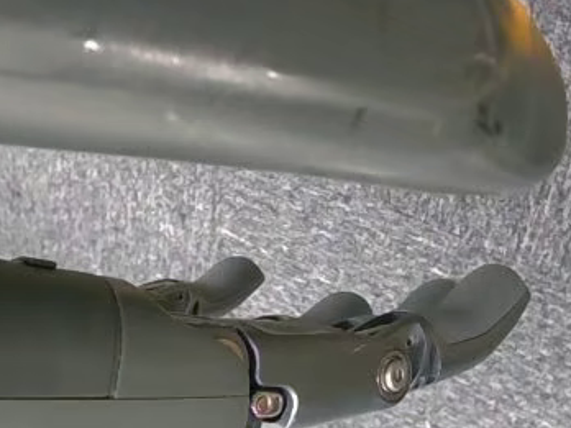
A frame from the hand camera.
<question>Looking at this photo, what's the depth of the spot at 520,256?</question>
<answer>Its depth is about 67.0 cm.</answer>
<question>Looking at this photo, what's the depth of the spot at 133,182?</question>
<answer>Its depth is about 95.5 cm.</answer>
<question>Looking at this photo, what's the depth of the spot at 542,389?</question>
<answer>Its depth is about 70.9 cm.</answer>
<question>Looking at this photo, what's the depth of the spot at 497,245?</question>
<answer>Its depth is about 67.9 cm.</answer>
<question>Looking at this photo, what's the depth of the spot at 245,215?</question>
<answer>Its depth is about 85.9 cm.</answer>
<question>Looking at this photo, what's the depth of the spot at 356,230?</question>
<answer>Its depth is about 77.1 cm.</answer>
